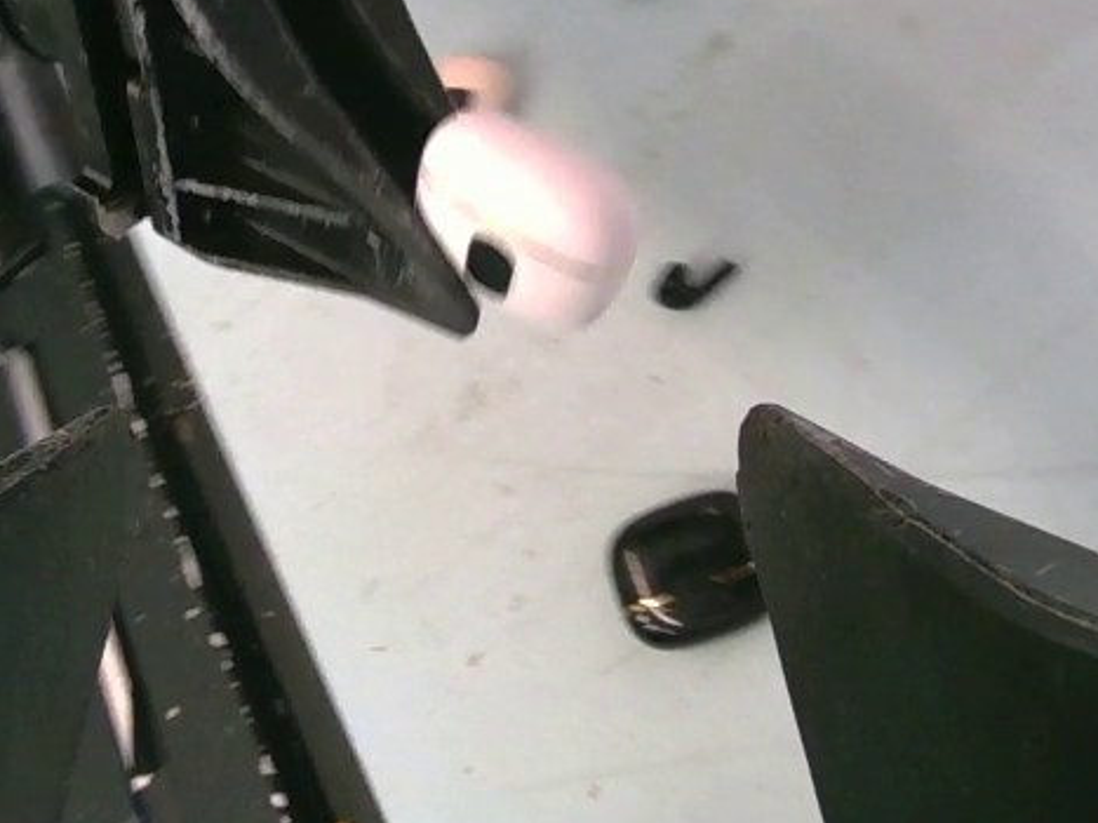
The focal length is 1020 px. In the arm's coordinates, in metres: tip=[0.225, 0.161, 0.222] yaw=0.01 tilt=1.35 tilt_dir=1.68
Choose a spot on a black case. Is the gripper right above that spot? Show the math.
Black case: at (680, 565)
Going straight down, the gripper lands at: (715, 606)
Gap right in the image ~ -0.009 m
Gap up in the image ~ 0.014 m
Image right, in the arm's axes = (cos(yaw), sin(yaw)) = (cos(0.01), sin(0.01)) = (1.000, 0.010)
Image up, in the arm's axes = (-sin(yaw), cos(yaw)) = (-0.010, 1.000)
Move = gap right * image right + gap up * image up = -0.009 * (1.000, 0.010) + 0.014 * (-0.010, 1.000) = (-0.009, 0.014) m
Goal = tip + move = (0.225, 0.161) + (-0.009, 0.014) = (0.216, 0.175) m
Distance to move = sqrt((-0.009)**2 + 0.014**2) = 0.017 m
Lined up (within 0.02 m)? 0.017 < 0.02, so yes
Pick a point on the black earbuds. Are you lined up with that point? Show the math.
Black earbuds: at (697, 283)
Going straight down, the gripper lands at: (715, 606)
Gap right in the image ~ 0.004 m
Gap up in the image ~ 0.118 m
Image right, in the arm's axes = (cos(yaw), sin(yaw)) = (cos(0.01), sin(0.01)) = (1.000, 0.010)
Image up, in the arm's axes = (-sin(yaw), cos(yaw)) = (-0.010, 1.000)
Move = gap right * image right + gap up * image up = 0.004 * (1.000, 0.010) + 0.118 * (-0.010, 1.000) = (0.003, 0.118) m
Goal = tip + move = (0.225, 0.161) + (0.003, 0.118) = (0.228, 0.279) m
Distance to move = sqrt(0.003**2 + 0.118**2) = 0.118 m
Lined up (within 0.02 m)? 0.118 >= 0.02, so no
